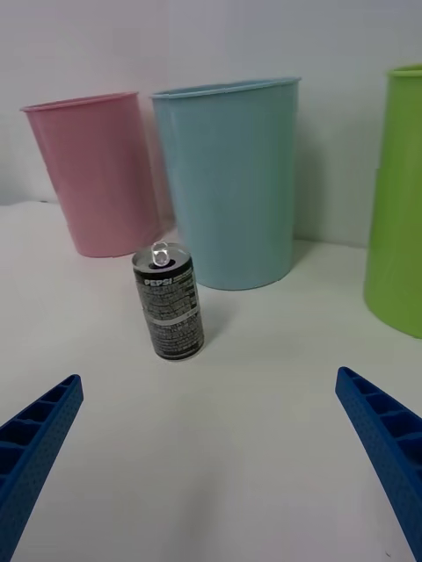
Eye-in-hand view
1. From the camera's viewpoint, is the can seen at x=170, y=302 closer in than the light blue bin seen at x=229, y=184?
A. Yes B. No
A
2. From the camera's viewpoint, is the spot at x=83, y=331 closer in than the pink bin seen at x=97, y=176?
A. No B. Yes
B
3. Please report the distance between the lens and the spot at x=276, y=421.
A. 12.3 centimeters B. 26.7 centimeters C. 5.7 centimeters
B
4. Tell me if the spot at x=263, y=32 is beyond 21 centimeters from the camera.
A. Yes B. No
A
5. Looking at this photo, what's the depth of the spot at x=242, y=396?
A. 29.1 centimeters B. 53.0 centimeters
A
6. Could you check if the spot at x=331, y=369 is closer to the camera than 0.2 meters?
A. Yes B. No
B
